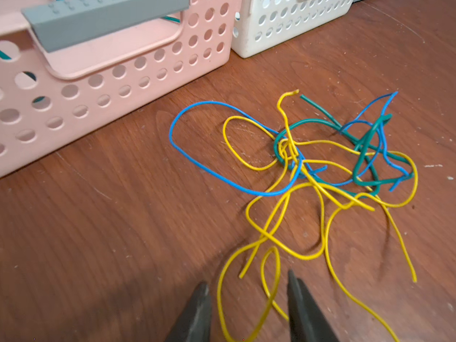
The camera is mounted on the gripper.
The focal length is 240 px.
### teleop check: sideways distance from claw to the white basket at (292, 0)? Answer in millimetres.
Seen from the wrist camera, the white basket at (292, 0) is offset from the fingertips by 37 mm right.

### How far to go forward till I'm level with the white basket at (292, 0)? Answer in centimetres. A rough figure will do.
Looking down the gripper's axis, the fingertips are behind the white basket at (292, 0) by 20 cm.

